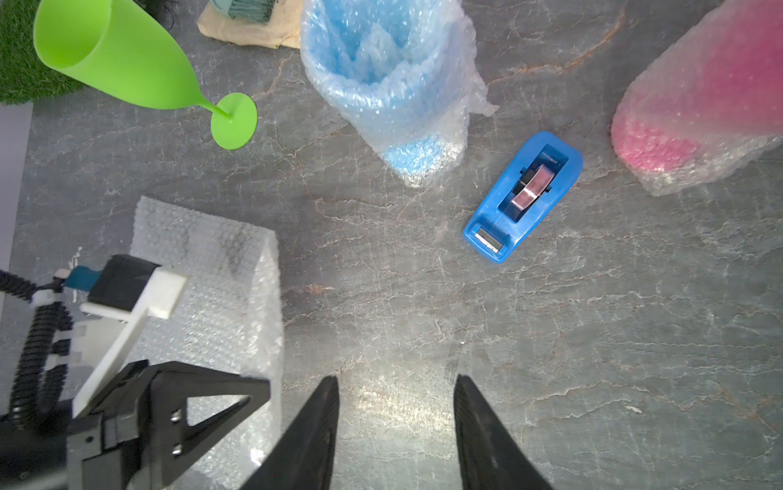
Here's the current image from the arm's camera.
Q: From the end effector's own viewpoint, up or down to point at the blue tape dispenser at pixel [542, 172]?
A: up
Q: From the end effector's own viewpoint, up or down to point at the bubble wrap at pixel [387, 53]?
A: up
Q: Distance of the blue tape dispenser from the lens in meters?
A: 0.239
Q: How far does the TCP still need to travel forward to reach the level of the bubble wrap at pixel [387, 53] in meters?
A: 0.157
